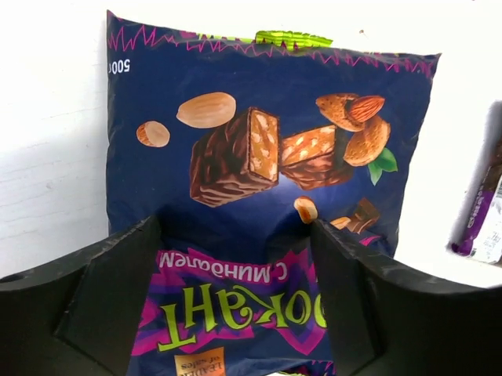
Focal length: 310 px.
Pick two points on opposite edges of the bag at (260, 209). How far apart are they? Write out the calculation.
Physical span ≈ 15.8 cm
Endpoints: (107, 193), (397, 224)
Span in the image = √((397 − 107)² + (224 − 193)²) = 292 px
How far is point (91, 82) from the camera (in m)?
0.175
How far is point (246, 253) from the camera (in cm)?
13.4
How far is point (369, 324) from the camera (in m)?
0.078
